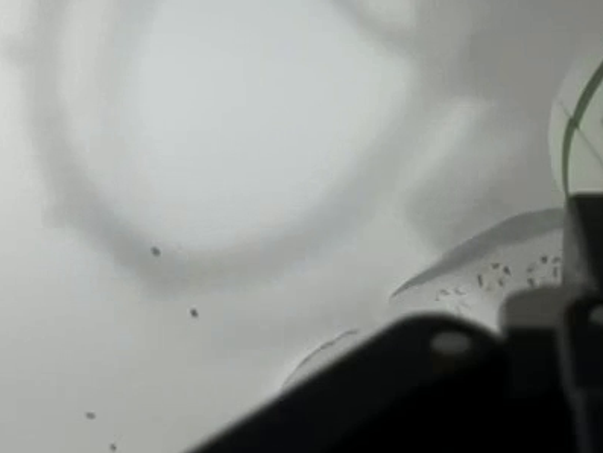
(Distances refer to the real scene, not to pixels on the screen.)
distance from the point at (x=79, y=154) to the point at (x=143, y=47) is roughly 4.0 centimeters
In the real scene, the point at (x=91, y=41) and the point at (x=439, y=202) are separated by 11.8 centimeters, point to point.
The point at (x=195, y=174) is at a depth of 35.3 centimeters.
From the look of it, the point at (x=91, y=41) is 33.2 centimeters from the camera.
The Euclidean distance from the point at (x=456, y=234) to the point at (x=195, y=174) measures 8.6 centimeters.
The point at (x=79, y=154) has a depth from the camera of 34.9 centimeters.
The distance from the camera to the point at (x=456, y=234) is 36.3 centimeters.
